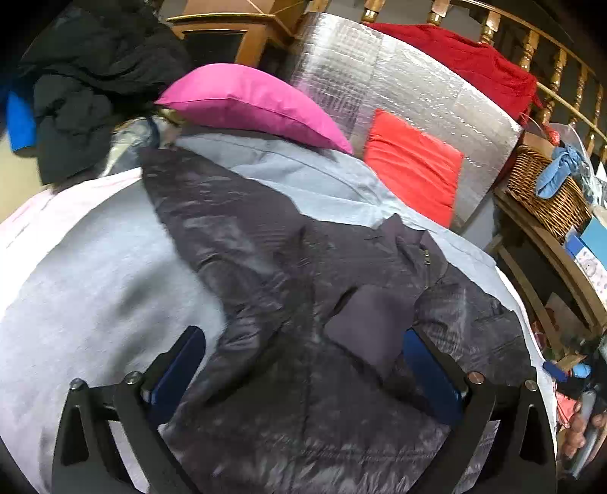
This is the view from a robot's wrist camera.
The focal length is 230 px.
sensor-to-dark grey padded jacket @ column 288, row 289 distance:
0.199 meters
farther from viewpoint the pink pillow @ column 250, row 103 vs the silver foil panel @ column 398, row 84:
the silver foil panel
estimated depth of the orange-red cushion @ column 414, row 167:
0.695 meters
measured distance the orange-red cushion @ column 414, row 167 to the pink pillow @ column 250, row 103:
0.597 meters
pixel column 200, row 445 depth:
0.102 meters
pixel column 269, row 114 compared to pixel column 181, row 330, nearer:
pixel column 181, row 330
camera proximity pixel column 242, row 440 vs pixel column 374, row 160:
pixel column 242, row 440
